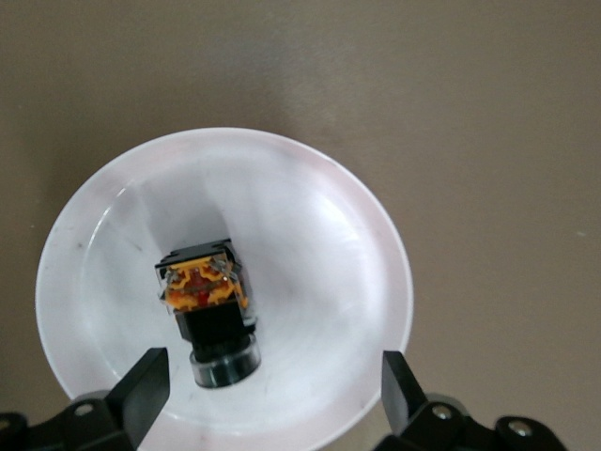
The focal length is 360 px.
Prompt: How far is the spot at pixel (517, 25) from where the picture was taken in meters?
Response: 0.179

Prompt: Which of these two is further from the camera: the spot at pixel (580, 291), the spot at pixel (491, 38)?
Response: spot at pixel (580, 291)

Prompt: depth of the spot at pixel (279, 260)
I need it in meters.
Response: 0.192

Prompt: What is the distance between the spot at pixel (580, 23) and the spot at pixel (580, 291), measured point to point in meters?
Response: 0.149

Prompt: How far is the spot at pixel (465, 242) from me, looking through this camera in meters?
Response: 0.203

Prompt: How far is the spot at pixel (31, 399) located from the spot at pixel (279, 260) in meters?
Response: 0.160

